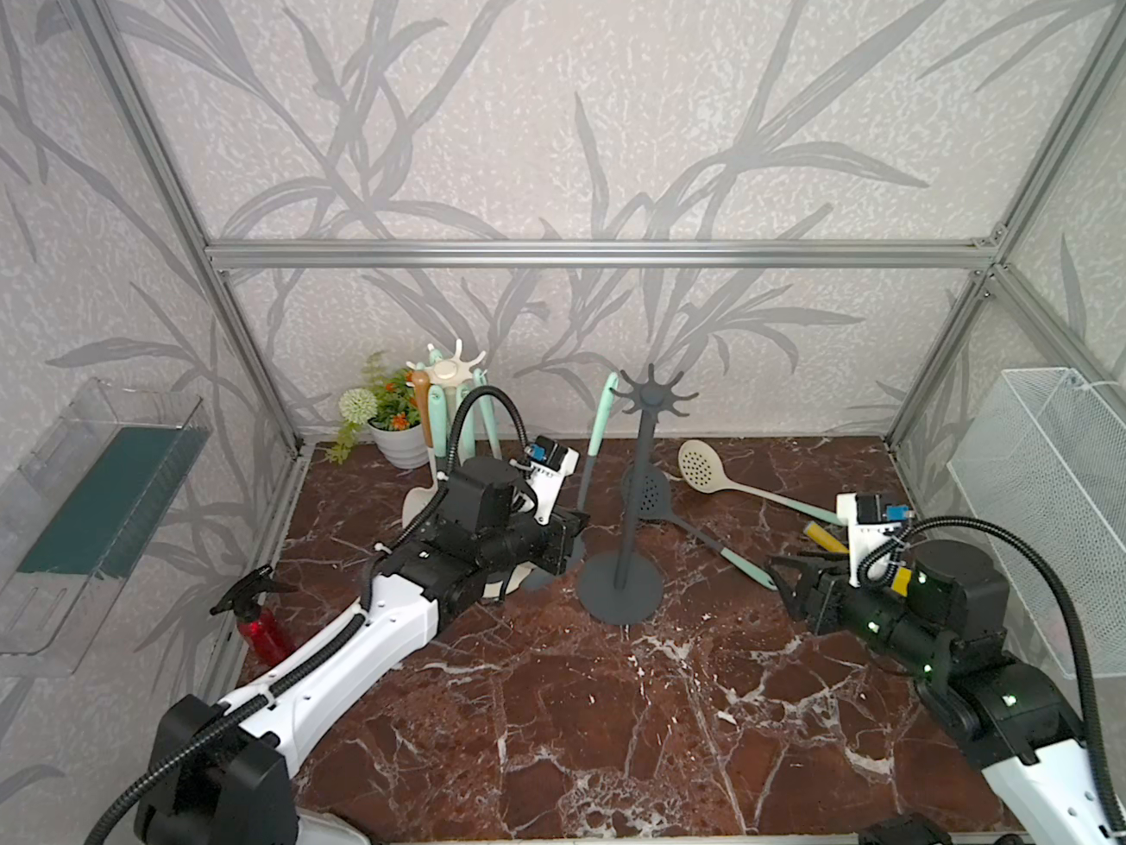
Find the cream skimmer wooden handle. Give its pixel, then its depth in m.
(422, 379), 0.726 m
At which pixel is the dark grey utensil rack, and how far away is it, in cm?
(616, 589), 101.4 cm
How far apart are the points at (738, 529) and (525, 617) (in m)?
0.399
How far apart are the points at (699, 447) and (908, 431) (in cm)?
41.8
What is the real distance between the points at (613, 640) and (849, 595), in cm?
42.2
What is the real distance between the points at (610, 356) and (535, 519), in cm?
51.8
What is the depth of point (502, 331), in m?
1.090
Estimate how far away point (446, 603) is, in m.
0.580
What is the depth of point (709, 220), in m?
0.944
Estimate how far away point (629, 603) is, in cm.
100.2
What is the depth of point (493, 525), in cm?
63.3
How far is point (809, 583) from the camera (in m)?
0.626
